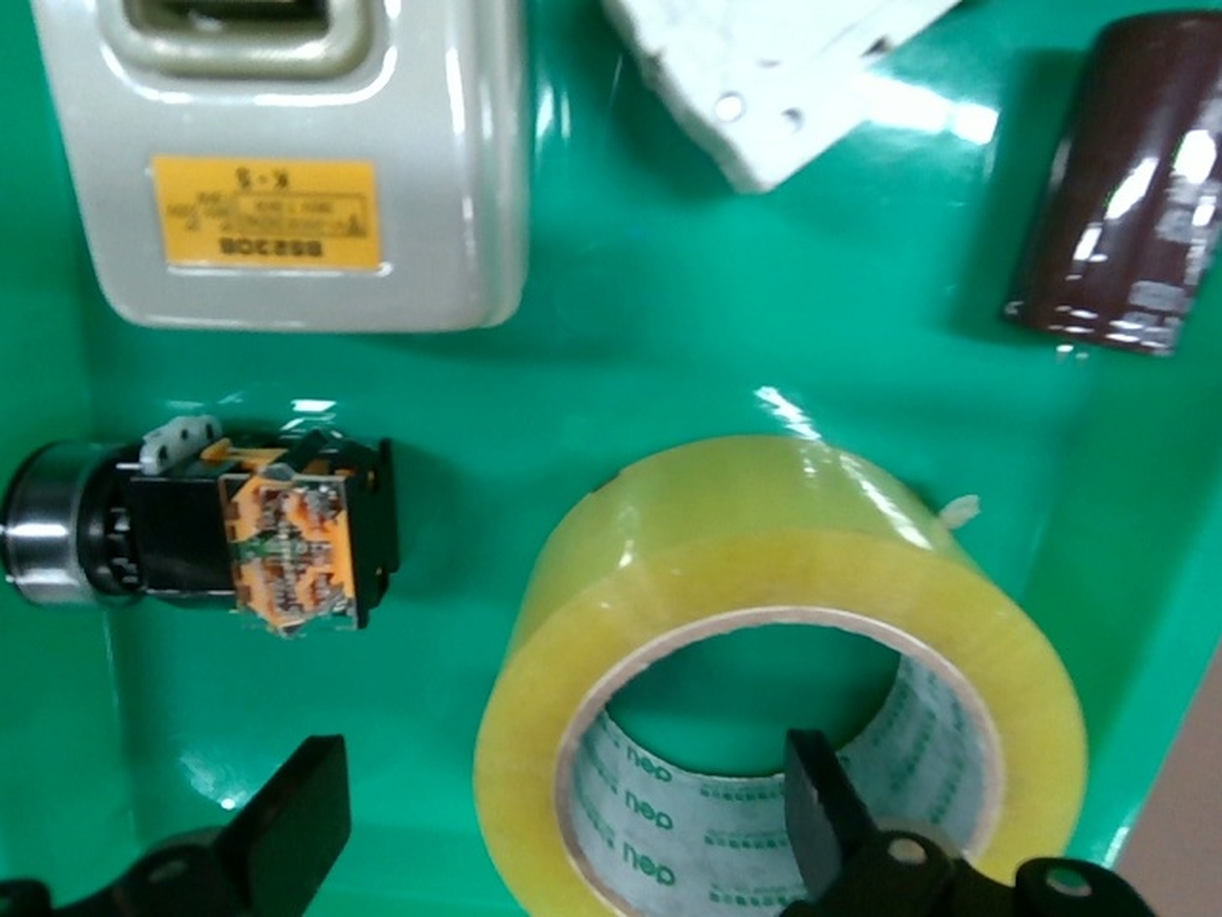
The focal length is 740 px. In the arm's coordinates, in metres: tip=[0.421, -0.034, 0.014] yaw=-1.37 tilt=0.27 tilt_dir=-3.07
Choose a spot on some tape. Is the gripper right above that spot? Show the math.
Tape: at (774, 652)
Where the gripper would land: (570, 746)
Gap right in the image ≈ 0.049 m
Gap up in the image ≈ 0.009 m
Image right, in the arm's axes = (cos(yaw), sin(yaw)) = (cos(-1.37), sin(-1.37)) = (0.199, -0.980)
Image up, in the arm's axes = (-sin(yaw), cos(yaw)) = (0.980, 0.199)
Move = gap right × image right + gap up × image up = 0.049 × (0.199, -0.980) + 0.009 × (0.980, 0.199) = (0.019, -0.046) m
New position = tip + move = (0.421, -0.034) + (0.019, -0.046) = (0.440, -0.080) m
Distance to move = √(0.019² + (-0.046)²) = 0.050 m
Lined up (within 0.02 m)? 0.050 ≥ 0.02, so no
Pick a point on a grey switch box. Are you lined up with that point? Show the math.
Grey switch box: at (287, 153)
Where the gripper would land: (570, 746)
Gap right in the image ≈ -0.030 m
Gap up in the image ≈ 0.121 m
Image right, in the arm's axes = (cos(yaw), sin(yaw)) = (cos(-1.37), sin(-1.37)) = (0.199, -0.980)
Image up, in the arm's axes = (-sin(yaw), cos(yaw)) = (0.980, 0.199)
Move = gap right × image right + gap up × image up = -0.030 × (0.199, -0.980) + 0.121 × (0.980, 0.199) = (0.113, 0.053) m
New position = tip + move = (0.421, -0.034) + (0.113, 0.053) = (0.534, 0.019) m
Distance to move = √(0.113² + 0.053²) = 0.125 m
Lined up (within 0.02 m)? 0.125 ≥ 0.02, so no
